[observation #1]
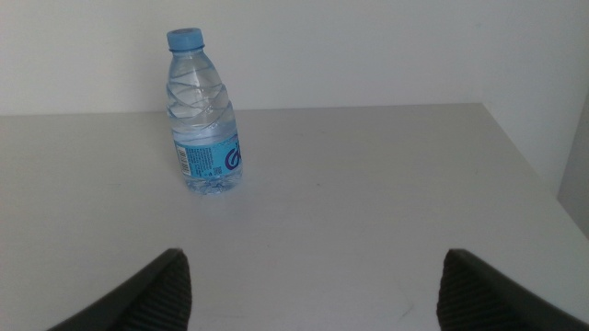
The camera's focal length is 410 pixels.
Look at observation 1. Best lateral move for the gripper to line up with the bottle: left.
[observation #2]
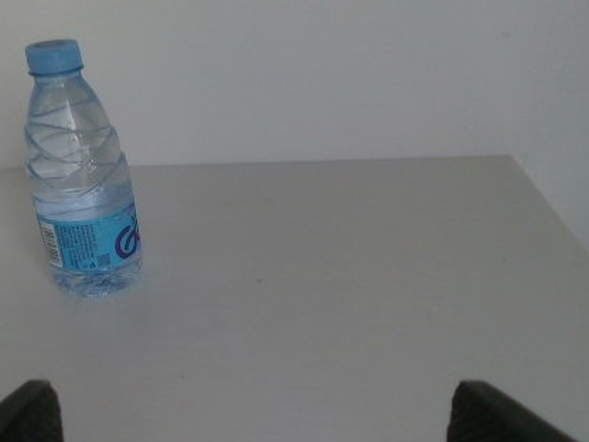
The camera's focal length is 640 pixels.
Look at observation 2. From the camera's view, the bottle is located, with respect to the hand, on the left.
